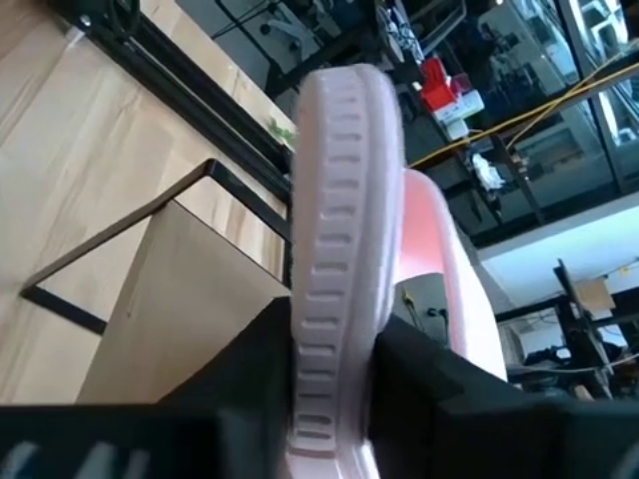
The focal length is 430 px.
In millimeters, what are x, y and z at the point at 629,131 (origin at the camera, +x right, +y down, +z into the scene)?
(3066, -1081, 4486)

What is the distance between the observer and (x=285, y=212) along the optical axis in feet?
1.882

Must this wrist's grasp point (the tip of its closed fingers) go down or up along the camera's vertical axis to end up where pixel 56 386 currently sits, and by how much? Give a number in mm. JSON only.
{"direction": "down", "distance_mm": 75}

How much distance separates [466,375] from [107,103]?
1.364 feet

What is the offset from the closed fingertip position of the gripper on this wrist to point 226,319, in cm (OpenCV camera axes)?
(-4.6, 2.0, 9.2)

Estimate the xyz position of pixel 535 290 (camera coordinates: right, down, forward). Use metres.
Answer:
(2.520, 0.601, 5.223)

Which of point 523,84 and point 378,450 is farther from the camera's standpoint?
point 523,84

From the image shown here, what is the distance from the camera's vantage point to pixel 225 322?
20.0 cm

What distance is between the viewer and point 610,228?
4.745 metres

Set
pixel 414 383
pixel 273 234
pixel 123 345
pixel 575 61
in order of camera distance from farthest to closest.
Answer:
pixel 575 61
pixel 273 234
pixel 123 345
pixel 414 383

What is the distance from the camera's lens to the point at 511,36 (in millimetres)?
3717

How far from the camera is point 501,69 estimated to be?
385.6 centimetres

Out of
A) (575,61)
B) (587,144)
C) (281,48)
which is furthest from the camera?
(587,144)

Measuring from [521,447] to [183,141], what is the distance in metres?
0.463

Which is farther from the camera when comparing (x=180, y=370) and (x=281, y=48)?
(x=281, y=48)

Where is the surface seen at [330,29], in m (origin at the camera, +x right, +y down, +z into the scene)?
(0.072, -1.450, 2.978)

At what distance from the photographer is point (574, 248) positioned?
492.2 centimetres

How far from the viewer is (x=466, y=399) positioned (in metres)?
0.060

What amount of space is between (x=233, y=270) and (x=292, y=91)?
2784mm

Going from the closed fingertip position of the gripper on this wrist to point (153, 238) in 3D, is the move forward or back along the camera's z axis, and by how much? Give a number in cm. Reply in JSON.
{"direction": "forward", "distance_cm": 7.5}

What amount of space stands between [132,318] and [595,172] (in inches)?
219.11

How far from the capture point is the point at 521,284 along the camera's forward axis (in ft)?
17.192

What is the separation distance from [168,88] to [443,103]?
6.804 feet

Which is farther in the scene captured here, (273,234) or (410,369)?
(273,234)

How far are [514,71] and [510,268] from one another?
231.9 centimetres

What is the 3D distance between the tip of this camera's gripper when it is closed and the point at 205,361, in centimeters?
9.5

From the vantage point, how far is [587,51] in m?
3.763
